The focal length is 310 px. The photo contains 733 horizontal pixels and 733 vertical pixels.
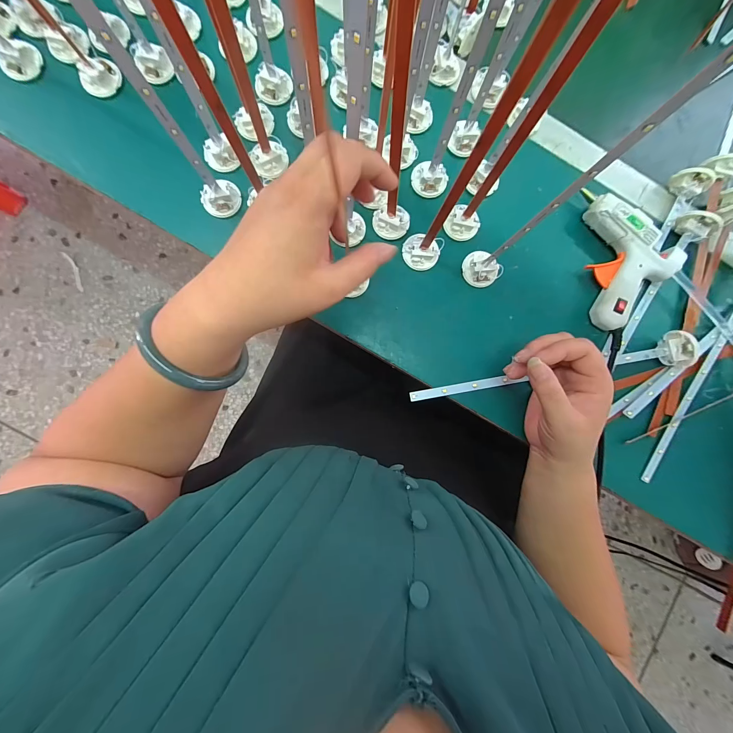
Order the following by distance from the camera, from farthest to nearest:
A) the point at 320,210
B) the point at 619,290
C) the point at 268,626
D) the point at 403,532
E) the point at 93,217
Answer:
the point at 93,217 > the point at 619,290 > the point at 403,532 > the point at 320,210 > the point at 268,626

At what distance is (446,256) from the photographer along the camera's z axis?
1.113 ft

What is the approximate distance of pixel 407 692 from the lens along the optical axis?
13.8 cm

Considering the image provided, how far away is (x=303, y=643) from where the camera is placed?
13.5cm

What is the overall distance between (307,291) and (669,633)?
1659 millimetres

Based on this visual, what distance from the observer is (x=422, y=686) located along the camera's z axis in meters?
0.142

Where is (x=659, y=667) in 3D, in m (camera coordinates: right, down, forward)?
(0.971, 0.997, 1.032)

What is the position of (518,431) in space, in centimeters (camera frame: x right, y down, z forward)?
(16.4, 7.0, 33.6)

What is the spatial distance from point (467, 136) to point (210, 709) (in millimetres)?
456

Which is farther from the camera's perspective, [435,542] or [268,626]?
[435,542]

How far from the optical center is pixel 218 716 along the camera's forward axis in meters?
0.113

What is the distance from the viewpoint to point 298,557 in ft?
0.523

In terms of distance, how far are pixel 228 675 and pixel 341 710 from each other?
0.047 metres

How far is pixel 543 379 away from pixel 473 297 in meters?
0.122

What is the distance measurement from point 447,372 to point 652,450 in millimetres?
242

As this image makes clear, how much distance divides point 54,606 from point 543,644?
231mm

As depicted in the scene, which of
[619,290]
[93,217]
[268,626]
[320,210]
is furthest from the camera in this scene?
[93,217]

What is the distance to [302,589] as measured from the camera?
0.490ft

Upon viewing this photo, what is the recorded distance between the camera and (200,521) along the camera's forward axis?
15.6cm

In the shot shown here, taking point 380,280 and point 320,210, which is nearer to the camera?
point 320,210

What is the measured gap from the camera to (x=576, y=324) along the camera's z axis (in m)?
0.343

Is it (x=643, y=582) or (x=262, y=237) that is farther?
(x=643, y=582)

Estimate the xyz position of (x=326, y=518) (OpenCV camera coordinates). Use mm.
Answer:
(-23, 88, 180)
